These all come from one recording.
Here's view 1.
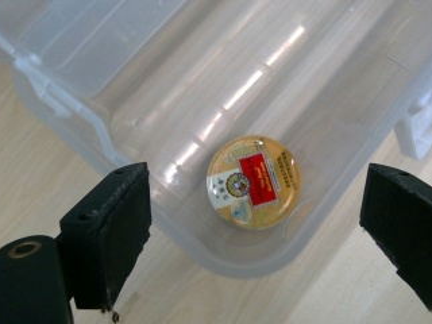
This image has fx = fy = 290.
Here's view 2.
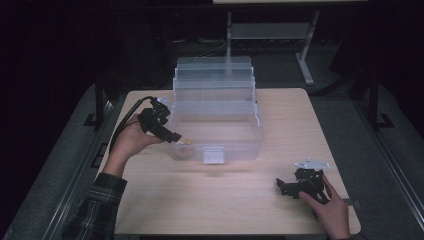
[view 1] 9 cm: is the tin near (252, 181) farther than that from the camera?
yes
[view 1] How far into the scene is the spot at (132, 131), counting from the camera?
roughly 26.2 cm
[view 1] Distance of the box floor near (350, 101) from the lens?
roughly 24.6 cm
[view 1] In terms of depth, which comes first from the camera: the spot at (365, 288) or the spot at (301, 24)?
the spot at (365, 288)
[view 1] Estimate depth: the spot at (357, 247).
roughly 22.0 cm
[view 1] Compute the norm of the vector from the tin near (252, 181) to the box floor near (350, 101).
roughly 11.5 cm
